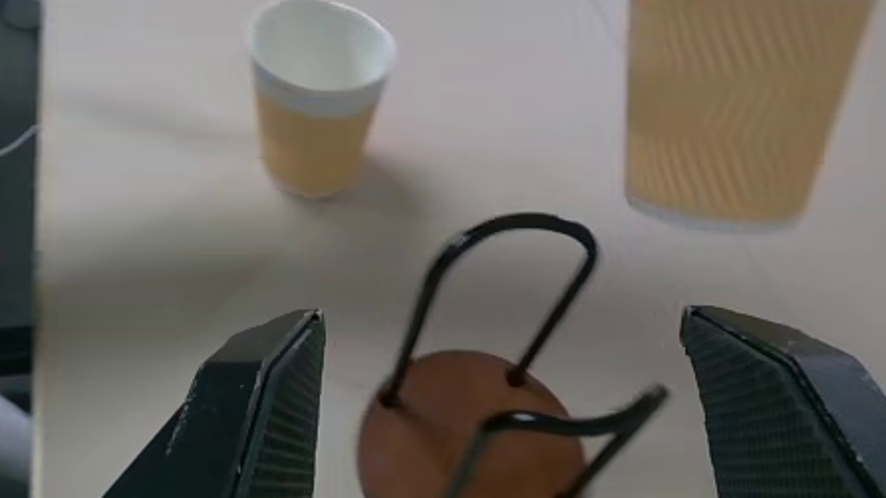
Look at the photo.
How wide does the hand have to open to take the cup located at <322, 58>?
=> about 2.4 inches
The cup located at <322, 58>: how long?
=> about 4.0 inches
